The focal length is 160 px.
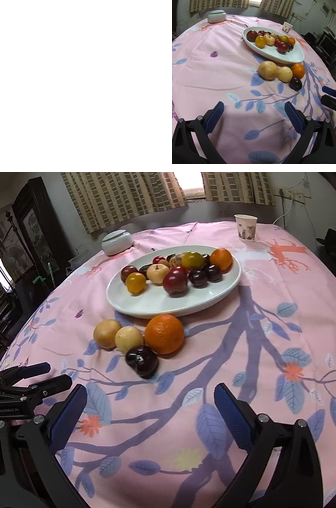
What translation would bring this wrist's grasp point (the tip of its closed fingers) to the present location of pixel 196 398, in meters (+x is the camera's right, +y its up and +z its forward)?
(0.041, -0.021, 0.023)

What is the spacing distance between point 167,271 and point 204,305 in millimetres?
124

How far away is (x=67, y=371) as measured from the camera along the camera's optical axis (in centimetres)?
20.9

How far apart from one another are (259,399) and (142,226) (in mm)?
1388

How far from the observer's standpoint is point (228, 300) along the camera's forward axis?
8.92 inches

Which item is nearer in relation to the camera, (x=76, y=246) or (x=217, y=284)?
(x=217, y=284)

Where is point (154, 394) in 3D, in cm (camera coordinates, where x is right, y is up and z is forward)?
(-1.4, -5.8, 16.3)

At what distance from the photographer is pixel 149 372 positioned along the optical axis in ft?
0.561

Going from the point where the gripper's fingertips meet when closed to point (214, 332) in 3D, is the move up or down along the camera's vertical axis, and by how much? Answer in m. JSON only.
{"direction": "up", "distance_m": 0.048}

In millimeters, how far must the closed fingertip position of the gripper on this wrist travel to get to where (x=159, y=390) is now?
40

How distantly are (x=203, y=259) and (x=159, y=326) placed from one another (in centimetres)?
17.0

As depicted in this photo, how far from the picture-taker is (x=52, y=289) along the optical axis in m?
1.459

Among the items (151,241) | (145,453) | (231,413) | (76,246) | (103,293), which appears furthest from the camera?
(76,246)

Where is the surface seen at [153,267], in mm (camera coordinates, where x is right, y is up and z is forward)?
(-26, 140, 283)

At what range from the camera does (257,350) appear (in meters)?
0.165

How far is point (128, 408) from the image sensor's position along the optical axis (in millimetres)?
156

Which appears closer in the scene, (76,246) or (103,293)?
(103,293)

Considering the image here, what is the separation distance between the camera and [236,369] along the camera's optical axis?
15.9cm

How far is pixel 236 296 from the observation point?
22.9cm

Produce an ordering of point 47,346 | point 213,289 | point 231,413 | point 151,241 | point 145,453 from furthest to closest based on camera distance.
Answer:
point 151,241 > point 47,346 > point 213,289 > point 145,453 > point 231,413

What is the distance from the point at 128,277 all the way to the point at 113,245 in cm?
38.8

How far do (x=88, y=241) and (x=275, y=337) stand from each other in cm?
174.1

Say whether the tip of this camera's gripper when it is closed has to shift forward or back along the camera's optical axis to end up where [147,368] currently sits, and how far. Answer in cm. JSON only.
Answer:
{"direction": "forward", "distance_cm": 4.0}

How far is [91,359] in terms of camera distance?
214 mm

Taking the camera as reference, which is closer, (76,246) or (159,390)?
(159,390)

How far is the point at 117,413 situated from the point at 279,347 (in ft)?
0.658

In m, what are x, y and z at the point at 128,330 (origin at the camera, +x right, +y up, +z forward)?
(-0.049, 0.012, 0.194)
